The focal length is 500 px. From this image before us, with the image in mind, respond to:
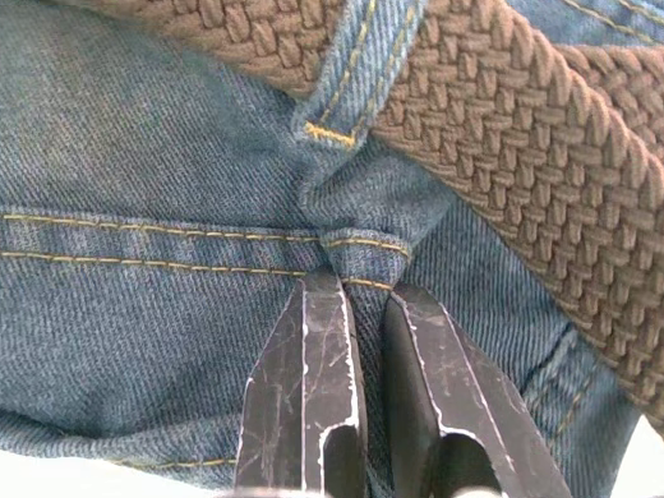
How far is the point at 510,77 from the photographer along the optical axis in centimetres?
8.2

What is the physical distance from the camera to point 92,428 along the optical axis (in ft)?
0.326

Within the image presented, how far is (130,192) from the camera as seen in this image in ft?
0.318

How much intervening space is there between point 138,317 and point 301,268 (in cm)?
3.4

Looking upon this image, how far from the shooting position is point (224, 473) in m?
0.102

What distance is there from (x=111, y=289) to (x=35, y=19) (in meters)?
0.052

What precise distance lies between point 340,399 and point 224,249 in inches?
1.92

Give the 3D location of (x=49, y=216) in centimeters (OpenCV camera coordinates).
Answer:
(-5.3, -0.6, 9.3)

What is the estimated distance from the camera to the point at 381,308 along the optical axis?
91 millimetres

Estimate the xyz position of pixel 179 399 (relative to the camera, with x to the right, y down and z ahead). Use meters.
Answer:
(-0.031, 0.030, 0.102)

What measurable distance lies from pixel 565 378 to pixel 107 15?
0.117 metres

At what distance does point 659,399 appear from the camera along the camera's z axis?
0.309ft

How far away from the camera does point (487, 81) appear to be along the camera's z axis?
0.270ft

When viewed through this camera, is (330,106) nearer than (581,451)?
Yes

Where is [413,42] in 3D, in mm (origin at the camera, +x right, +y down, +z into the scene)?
(13, -33, 80)

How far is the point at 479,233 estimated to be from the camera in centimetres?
10.2

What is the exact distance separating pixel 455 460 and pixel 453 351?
15 millimetres

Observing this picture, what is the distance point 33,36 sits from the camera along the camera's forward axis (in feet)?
0.292

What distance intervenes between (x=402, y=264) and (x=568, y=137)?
36 mm
